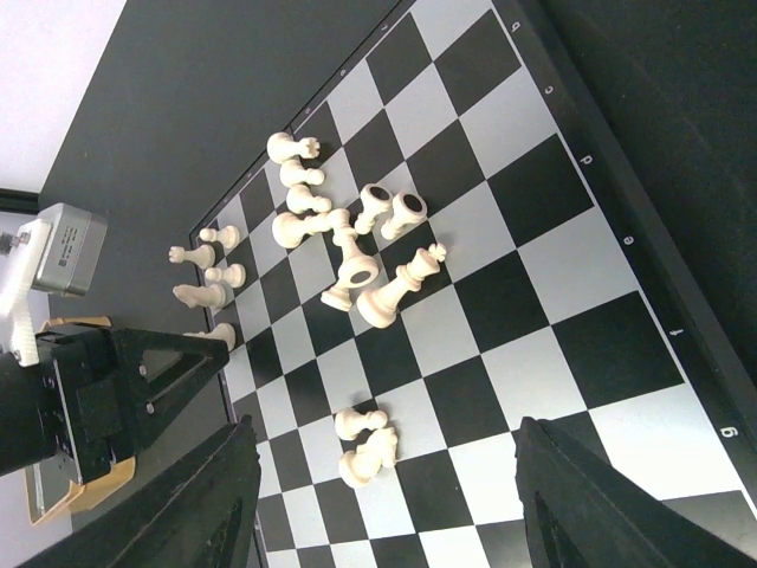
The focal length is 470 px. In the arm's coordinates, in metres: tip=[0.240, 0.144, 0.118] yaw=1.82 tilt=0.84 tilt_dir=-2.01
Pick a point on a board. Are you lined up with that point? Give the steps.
Board: pixel (545, 318)
Going straight down, the gripper lands at: (557, 386)
Error right in the picture: about -0.003 m
Error up in the picture: about 0.025 m
Picture right, in the arm's axes = (cos(yaw), sin(yaw)) = (cos(1.82), sin(1.82)) = (-0.247, 0.969)
Picture up, in the arm's axes = (-sin(yaw), cos(yaw)) = (-0.969, -0.247)
Move = error right * picture right + error up * picture up = -0.003 * (-0.247, 0.969) + 0.025 * (-0.969, -0.247) = (-0.023, -0.009) m
New position = tip + move = (0.240, 0.144) + (-0.023, -0.009) = (0.217, 0.135) m
Length of the move = sqrt((-0.023)^2 + (-0.009)^2) = 0.025 m
Lined up (within 0.02 m)? 0.025 >= 0.02, so no
